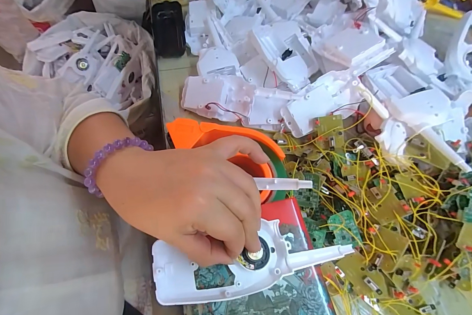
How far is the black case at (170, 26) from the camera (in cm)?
41.7
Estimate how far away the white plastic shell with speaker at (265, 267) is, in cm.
20.5
